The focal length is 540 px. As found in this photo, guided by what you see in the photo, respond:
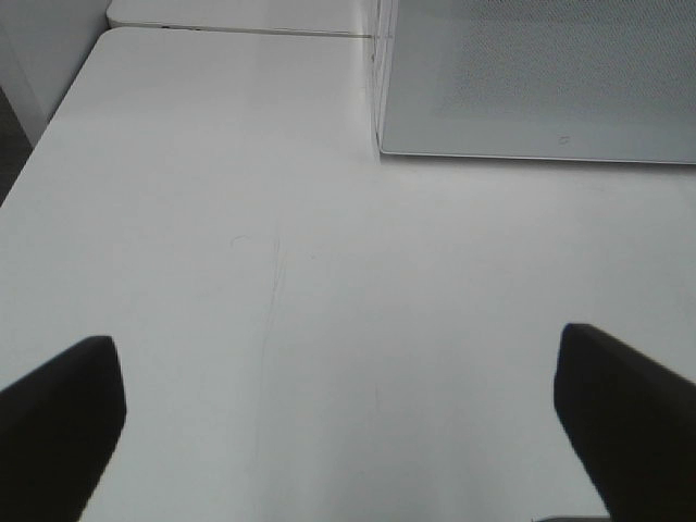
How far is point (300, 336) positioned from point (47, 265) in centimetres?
21.8

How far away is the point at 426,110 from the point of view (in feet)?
1.549

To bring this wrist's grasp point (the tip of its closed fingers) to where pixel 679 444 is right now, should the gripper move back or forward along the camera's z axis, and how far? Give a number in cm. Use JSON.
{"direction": "back", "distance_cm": 3.8}

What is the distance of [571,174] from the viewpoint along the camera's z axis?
52.6cm

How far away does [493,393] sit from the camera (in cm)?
37.6

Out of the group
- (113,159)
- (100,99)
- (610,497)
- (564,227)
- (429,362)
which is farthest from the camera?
(100,99)

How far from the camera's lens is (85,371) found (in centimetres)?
10.4

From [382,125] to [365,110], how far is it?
95 millimetres

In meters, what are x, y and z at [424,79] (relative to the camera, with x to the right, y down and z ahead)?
(0.066, -0.132, 0.451)

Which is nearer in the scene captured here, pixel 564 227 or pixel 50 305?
pixel 50 305

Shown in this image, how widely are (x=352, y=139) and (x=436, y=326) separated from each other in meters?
0.232

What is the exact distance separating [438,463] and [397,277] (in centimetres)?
14.8

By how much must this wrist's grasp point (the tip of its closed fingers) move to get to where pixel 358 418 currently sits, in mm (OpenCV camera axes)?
(8, 90, 241)

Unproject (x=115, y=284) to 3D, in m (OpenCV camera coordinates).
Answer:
(-0.183, 0.037, 0.429)

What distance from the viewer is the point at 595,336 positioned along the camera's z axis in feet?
0.362

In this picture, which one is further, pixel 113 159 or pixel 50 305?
pixel 113 159

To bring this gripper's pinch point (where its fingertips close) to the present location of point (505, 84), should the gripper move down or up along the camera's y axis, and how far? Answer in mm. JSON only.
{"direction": "up", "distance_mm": 161}

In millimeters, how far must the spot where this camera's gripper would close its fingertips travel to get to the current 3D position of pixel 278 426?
257

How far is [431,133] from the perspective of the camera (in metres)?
0.492

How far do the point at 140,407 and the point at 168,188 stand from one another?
8.44 inches

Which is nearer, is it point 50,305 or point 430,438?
point 430,438

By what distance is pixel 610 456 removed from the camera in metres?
0.102

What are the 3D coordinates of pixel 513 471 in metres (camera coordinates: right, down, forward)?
(0.106, 0.148, 0.342)

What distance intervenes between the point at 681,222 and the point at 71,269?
0.527m

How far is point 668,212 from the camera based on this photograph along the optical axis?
49.5 centimetres

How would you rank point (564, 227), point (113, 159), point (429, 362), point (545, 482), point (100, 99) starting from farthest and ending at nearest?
1. point (100, 99)
2. point (113, 159)
3. point (564, 227)
4. point (429, 362)
5. point (545, 482)

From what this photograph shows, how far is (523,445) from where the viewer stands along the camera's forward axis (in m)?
0.353
